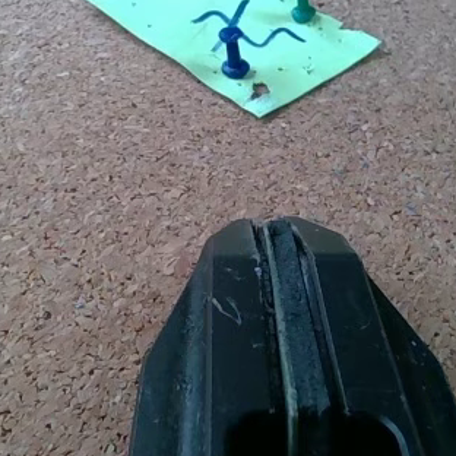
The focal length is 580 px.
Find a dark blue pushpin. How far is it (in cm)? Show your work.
Pixel: (236, 67)
Edges: (233, 26), (235, 77)
Span in the image = √((235 - 233)² + (77 - 26)²) = 51 px
True span ≈ 1.3 cm
Distance from the camera = focal length · true span / span in the image = 580 · 1.3 / 51 = 14.8 cm
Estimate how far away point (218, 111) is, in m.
0.145
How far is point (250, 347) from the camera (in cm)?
6.6
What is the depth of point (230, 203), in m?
0.123
